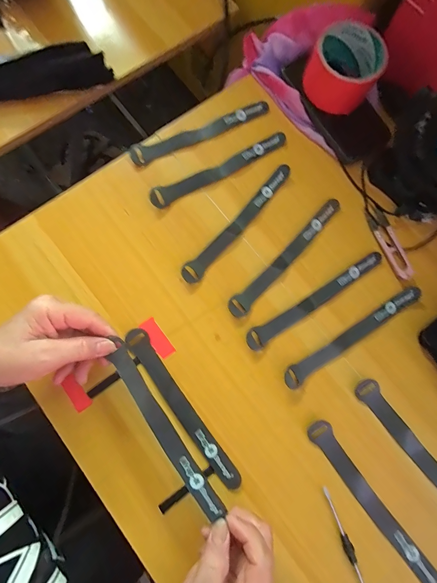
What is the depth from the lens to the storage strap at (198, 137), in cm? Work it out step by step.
Opposite edges: (131, 159), (269, 109)
Physical size across the line of sight ≈ 19.3 cm
Apparent size = √((269 − 131)² + (159 − 109)²) = 147 px
Focal length ≈ 290 px
Depth = focal length × physical size ÷ apparent size = 290 × 19.3 ÷ 147 = 38.1 cm
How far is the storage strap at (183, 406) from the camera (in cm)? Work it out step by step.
Opposite edges: (131, 330), (236, 490)
Physical size across the line of sight ≈ 20.9 cm
Apparent size = √((236 − 131)² + (490 − 330)²) = 191 px
Depth = focal length × physical size ÷ apparent size = 290 × 20.9 ÷ 191 = 31.7 cm
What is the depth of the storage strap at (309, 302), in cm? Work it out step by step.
Opposite edges: (248, 345), (378, 252)
Physical size across the line of sight ≈ 19.1 cm
Apparent size = √((378 − 248)² + (345 − 252)²) = 160 px
Depth = focal length × physical size ÷ apparent size = 290 × 19.1 ÷ 160 = 34.6 cm
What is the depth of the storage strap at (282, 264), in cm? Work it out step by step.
Opposite edges: (339, 204), (231, 313)
Physical size across the line of sight ≈ 18.7 cm
Apparent size = √((339 − 231)² + (313 − 204)²) = 153 px
Depth = focal length × physical size ÷ apparent size = 290 × 18.7 ÷ 153 = 35.4 cm
